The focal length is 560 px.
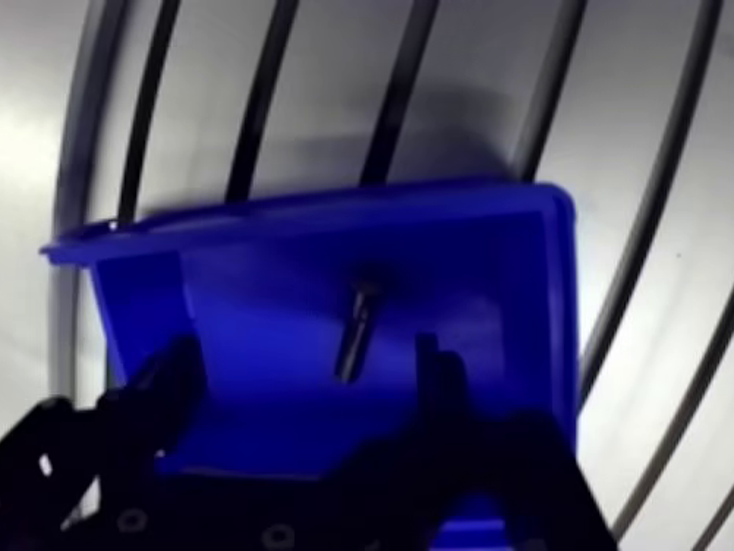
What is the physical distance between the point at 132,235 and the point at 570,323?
117 millimetres

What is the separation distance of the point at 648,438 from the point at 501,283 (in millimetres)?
96

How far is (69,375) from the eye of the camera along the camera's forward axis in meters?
0.252

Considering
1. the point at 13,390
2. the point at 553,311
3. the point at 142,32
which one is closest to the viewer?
the point at 553,311

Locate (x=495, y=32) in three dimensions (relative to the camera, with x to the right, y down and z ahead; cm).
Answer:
(4.4, -8.5, 17.9)

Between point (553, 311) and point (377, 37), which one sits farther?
point (377, 37)

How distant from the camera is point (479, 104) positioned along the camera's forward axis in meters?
0.187

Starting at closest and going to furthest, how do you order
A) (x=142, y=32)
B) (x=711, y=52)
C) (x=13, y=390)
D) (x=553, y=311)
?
(x=553, y=311) < (x=711, y=52) < (x=142, y=32) < (x=13, y=390)

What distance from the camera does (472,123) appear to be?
0.621 feet

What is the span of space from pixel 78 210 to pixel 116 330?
0.212 ft

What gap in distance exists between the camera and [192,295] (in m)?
0.224

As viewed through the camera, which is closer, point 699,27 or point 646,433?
point 699,27

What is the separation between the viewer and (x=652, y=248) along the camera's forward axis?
0.187m

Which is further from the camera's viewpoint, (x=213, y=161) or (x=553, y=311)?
(x=213, y=161)

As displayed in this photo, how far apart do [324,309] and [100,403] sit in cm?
10.3

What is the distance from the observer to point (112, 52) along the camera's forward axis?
207 millimetres

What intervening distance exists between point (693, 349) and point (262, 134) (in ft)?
0.613

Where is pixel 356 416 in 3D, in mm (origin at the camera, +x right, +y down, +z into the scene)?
(-4, 56, 220)

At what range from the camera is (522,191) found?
0.124 meters

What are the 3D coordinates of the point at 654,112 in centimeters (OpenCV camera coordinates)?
(10.1, -5.9, 17.5)

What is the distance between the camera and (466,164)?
193 millimetres

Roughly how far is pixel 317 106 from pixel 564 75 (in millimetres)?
89

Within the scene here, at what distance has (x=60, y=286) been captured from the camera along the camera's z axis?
0.231 m
